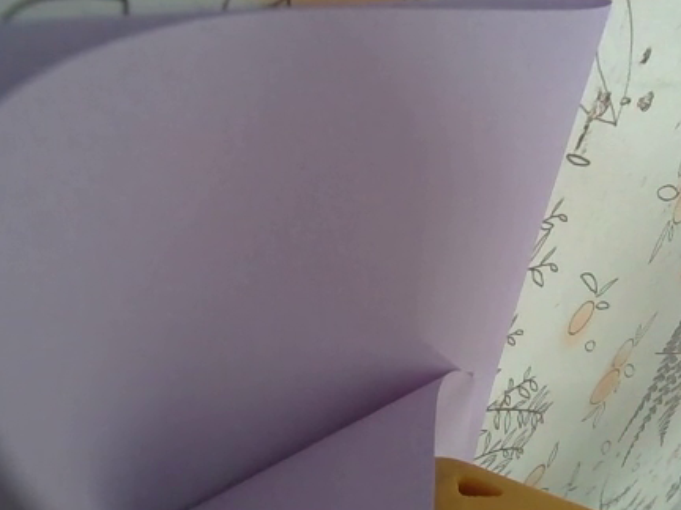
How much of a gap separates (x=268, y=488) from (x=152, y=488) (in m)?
0.013

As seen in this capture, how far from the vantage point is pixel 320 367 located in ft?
0.258

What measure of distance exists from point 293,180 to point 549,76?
0.039 m

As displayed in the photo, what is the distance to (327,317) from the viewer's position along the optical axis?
75mm

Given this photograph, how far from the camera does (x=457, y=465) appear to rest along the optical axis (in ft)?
0.283

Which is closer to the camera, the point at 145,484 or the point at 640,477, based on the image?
the point at 145,484

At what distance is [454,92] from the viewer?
0.229ft

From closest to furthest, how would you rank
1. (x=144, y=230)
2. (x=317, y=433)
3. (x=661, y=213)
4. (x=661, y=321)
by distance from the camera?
(x=144, y=230), (x=317, y=433), (x=661, y=213), (x=661, y=321)

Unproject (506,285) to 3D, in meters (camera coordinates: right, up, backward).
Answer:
(0.026, -0.005, -0.097)

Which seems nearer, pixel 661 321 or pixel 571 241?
pixel 571 241

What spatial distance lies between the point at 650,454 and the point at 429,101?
22.6 centimetres

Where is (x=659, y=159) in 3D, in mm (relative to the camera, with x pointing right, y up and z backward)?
(60, 18, -112)

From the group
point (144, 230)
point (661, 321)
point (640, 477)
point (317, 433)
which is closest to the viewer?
point (144, 230)

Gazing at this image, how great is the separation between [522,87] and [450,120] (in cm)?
1.3

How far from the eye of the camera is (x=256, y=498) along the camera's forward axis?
0.230 ft

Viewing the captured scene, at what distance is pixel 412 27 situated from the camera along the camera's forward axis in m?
0.061

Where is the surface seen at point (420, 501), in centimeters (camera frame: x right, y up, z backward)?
(0.9, -2.7, -6.8)

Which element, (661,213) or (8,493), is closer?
(8,493)

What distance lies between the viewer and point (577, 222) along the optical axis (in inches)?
4.04

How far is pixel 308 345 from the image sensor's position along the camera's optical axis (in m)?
0.075

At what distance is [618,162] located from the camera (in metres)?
0.102

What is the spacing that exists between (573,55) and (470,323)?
0.042 meters
